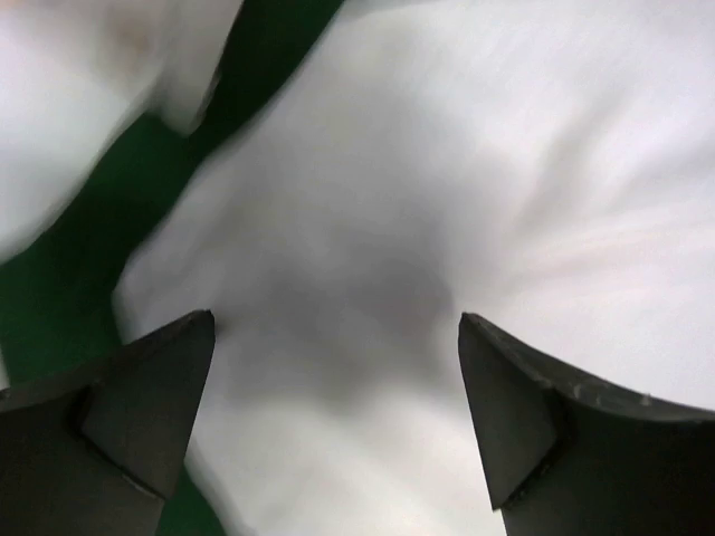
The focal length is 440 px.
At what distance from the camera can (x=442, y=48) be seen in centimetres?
12.3

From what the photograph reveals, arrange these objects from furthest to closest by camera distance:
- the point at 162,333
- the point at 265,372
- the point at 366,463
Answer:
the point at 366,463 → the point at 265,372 → the point at 162,333

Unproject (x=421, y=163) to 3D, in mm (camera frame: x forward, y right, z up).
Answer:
(138, 23, 34)

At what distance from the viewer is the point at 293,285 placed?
0.502 feet

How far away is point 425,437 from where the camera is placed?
193 mm

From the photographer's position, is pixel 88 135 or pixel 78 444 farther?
pixel 88 135

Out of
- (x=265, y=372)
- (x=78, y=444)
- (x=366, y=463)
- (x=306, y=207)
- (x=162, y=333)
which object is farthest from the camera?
(x=366, y=463)

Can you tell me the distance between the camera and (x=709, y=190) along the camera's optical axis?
0.151 meters

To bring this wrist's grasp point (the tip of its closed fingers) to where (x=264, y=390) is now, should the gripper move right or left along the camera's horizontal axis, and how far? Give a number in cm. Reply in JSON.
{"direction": "left", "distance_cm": 2.8}

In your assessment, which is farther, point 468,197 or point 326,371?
point 326,371

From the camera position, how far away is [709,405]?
202 mm

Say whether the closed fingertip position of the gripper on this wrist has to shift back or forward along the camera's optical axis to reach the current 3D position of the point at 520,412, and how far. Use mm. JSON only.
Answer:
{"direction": "back", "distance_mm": 56}

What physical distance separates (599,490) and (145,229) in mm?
134

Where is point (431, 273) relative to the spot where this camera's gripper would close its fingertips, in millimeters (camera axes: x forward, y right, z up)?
(6, 35, 16)

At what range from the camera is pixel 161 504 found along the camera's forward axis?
0.366 ft

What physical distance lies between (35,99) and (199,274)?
66mm

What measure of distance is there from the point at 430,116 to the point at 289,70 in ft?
0.142

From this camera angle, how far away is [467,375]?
13.8cm

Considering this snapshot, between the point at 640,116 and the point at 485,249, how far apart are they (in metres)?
0.063

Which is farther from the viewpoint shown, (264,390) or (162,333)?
(264,390)

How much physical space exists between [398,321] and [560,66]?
0.097 m

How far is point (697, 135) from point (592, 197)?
0.121 ft

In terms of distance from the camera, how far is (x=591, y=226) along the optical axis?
15.3 cm

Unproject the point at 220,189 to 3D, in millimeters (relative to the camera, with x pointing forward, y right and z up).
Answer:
(136, -40, 26)

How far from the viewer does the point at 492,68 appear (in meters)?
0.127

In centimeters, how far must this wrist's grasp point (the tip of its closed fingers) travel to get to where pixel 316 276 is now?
1.7

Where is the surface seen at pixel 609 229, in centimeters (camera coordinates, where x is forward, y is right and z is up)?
(15.5, 9.3, 1.5)
